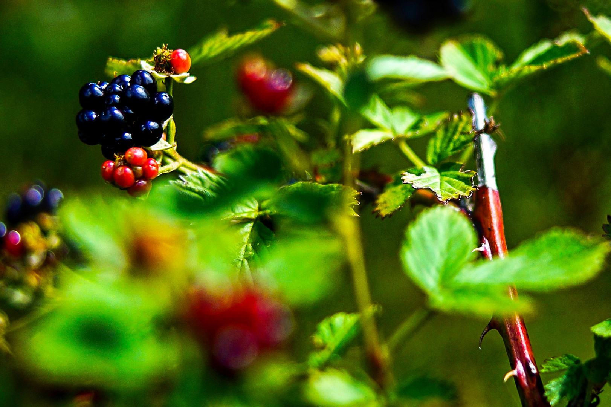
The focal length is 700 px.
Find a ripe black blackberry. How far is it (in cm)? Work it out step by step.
Position in the image: (122, 112)
Edges: (79, 127), (170, 98)
Apparent size = sqrt((170 - 79)^2 + (127 - 98)^2) = 96 px
True size: about 1.8 cm
Distance from the camera = focal length * true size / apparent size = 700 * 1.8 / 96 = 13.1 cm
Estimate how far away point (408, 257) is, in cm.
9.4
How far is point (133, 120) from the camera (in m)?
0.128
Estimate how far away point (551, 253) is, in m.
0.092
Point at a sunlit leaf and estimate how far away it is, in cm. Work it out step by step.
Position in the image: (229, 42)
Edges: (190, 55), (280, 24)
Apparent size = sqrt((280 - 190)^2 + (55 - 24)^2) = 95 px
True size: about 2.0 cm
Distance from the camera = focal length * true size / apparent size = 700 * 2.0 / 95 = 14.7 cm
